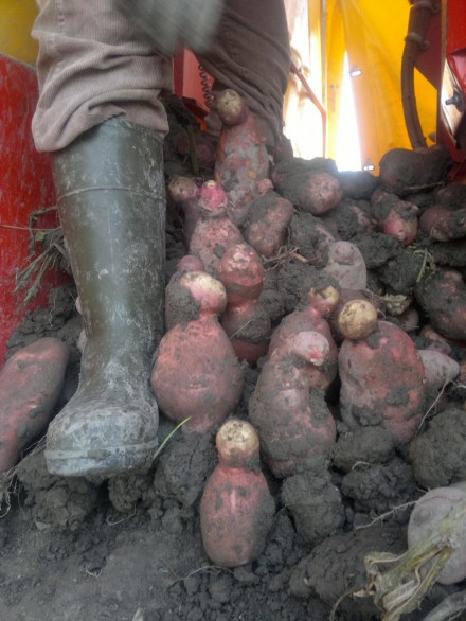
Q: So how far away from us is the red potato at (198,362) in this picture? Tell me briefly.
A: Depth: 83.3 cm.
Q: What's the end-to-end length of the red potato at (198,362)? Tell me briefly.
A: I'd put the red potato at (198,362) at 14.8 cm.
Q: Estimate the actual length of the green rubber boot at (112,298). Tell me briefly.
A: About 35.8 cm.
Q: gripper aperture needed for the red potato at (198,362)? Tell me briefly.
A: Looks like 7.8 cm.
